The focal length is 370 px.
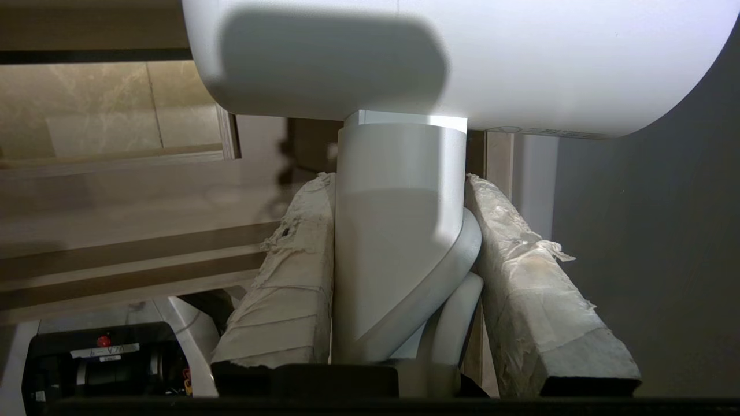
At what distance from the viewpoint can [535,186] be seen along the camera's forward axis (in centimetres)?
62.5

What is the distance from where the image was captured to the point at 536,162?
0.616m
